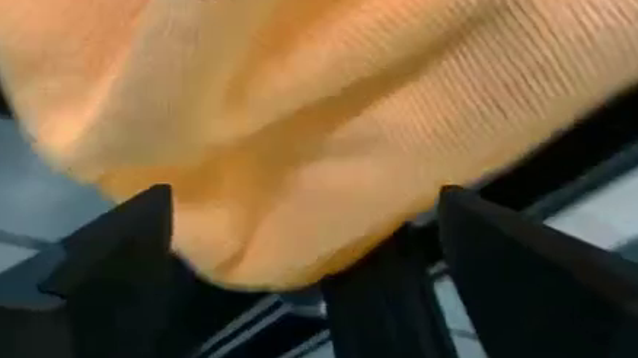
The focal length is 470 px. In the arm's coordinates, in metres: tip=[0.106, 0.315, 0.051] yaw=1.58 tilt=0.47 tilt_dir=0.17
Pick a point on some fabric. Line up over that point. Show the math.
Fabric: at (297, 38)
Where the gripper would land: (303, 119)
Gap right in the image ≈ -0.002 m
Gap up in the image ≈ 0.024 m
Image right, in the arm's axes = (cos(yaw), sin(yaw)) = (cos(1.58), sin(1.58)) = (-0.009, 1.000)
Image up, in the arm's axes = (-sin(yaw), cos(yaw)) = (-1.000, -0.009)
Move = gap right × image right + gap up × image up = -0.002 × (-0.009, 1.000) + 0.024 × (-1.000, -0.009) = (-0.024, -0.002) m
New position = tip + move = (0.106, 0.315) + (-0.024, -0.002) = (0.082, 0.313) m
Length of the move = √((-0.024)² + (-0.002)²) = 0.024 m
Lined up to begin with (within 0.02 m)? 0.024 ≥ 0.02, so no
